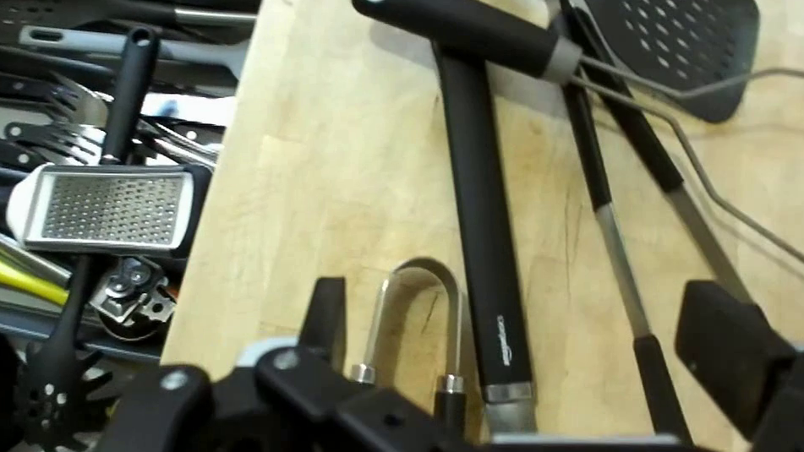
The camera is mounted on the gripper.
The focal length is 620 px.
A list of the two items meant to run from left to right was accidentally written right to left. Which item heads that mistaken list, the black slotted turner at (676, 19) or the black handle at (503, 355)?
the black slotted turner
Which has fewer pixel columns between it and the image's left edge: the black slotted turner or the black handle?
the black handle
